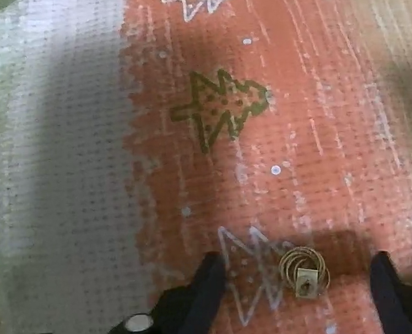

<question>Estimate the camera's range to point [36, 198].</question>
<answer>Around 13.8 cm.</answer>
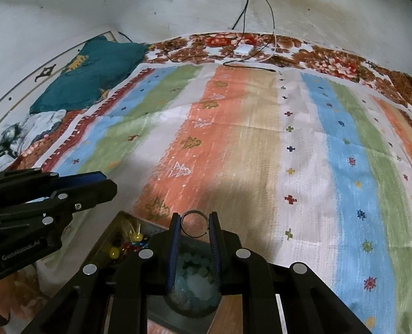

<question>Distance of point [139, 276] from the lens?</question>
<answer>Roughly 6.1 cm from the viewpoint.</answer>
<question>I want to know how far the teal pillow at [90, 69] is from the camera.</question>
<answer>The camera is 61.8 cm from the teal pillow at [90, 69].</answer>
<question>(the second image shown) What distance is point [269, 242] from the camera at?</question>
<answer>Depth: 21.2 cm.</answer>
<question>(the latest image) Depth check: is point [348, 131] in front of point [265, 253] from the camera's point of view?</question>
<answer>no</answer>
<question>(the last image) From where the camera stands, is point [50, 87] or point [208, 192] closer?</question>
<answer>Point [208, 192], it seems.</answer>
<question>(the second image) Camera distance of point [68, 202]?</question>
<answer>Roughly 9.2 cm.</answer>
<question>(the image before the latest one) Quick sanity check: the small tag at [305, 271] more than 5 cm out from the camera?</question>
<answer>yes</answer>
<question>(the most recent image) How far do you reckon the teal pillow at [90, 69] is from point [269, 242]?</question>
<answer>Estimated: 89.4 cm.</answer>
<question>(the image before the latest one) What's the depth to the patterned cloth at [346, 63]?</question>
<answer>14.5 cm or so.</answer>
